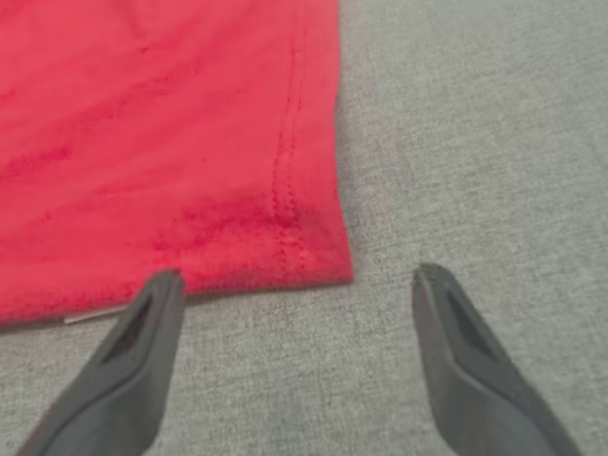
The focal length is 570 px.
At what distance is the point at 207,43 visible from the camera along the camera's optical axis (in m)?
0.215

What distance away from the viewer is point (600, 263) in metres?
0.133

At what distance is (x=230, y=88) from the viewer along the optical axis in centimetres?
19.6

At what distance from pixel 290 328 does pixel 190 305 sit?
30 millimetres

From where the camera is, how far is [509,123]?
0.162 meters

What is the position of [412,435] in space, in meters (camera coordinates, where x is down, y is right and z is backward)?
(0.045, 0.024, -0.123)

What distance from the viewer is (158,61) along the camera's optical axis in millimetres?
214

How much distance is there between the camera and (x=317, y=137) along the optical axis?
0.535 feet

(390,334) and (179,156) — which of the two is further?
(179,156)

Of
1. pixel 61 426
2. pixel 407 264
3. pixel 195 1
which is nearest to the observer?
pixel 61 426

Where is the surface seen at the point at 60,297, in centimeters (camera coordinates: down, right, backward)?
(2.0, -6.9, -15.9)

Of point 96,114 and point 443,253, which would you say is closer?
point 443,253

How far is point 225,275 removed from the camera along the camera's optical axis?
0.497 ft

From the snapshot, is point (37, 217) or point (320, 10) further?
point (320, 10)

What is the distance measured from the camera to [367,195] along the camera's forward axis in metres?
0.160

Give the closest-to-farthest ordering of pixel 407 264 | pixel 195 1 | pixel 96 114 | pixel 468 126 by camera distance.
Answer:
1. pixel 407 264
2. pixel 468 126
3. pixel 96 114
4. pixel 195 1

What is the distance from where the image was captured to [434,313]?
0.308 feet

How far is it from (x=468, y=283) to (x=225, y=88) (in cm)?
10.8

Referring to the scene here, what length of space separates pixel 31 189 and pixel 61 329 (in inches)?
2.24

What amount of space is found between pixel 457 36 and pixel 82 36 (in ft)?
0.527

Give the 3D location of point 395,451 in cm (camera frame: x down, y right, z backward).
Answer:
(4.9, 2.0, -12.2)

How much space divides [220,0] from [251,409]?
0.564ft
